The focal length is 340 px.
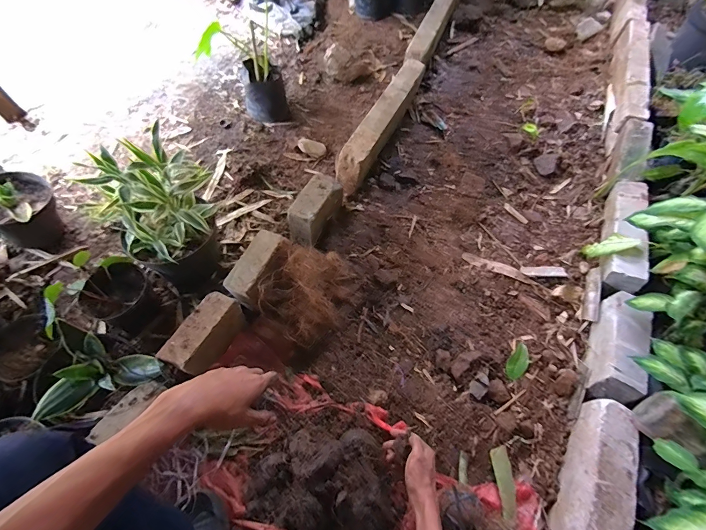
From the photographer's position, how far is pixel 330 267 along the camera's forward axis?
855mm

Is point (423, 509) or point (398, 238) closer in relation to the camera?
point (423, 509)

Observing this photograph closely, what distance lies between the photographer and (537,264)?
3.252 ft

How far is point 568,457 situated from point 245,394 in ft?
2.309

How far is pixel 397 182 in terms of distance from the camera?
1.124 metres

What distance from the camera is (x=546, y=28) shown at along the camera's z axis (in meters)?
1.534

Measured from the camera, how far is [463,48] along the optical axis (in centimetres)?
149.3

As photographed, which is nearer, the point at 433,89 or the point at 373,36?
the point at 433,89

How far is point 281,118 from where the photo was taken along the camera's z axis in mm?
1237

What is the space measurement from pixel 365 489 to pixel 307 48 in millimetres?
1582

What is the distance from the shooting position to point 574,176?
115.2cm

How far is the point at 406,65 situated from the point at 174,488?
4.570ft

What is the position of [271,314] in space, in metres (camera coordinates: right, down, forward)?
(-0.193, 0.118, 0.813)

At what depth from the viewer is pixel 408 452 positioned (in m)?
0.607

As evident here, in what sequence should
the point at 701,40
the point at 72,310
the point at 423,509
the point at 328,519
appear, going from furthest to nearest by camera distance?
the point at 701,40 > the point at 72,310 > the point at 328,519 > the point at 423,509

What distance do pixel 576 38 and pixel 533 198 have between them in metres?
0.926

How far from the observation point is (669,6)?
1.630 meters

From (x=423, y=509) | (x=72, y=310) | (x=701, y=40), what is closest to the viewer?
(x=423, y=509)

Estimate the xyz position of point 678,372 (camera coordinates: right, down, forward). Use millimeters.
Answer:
(600, 197, 631)

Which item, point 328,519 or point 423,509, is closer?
point 423,509

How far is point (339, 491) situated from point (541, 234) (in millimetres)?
906

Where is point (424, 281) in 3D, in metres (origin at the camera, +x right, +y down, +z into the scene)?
(0.204, 0.048, 0.973)

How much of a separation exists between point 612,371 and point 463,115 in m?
0.989
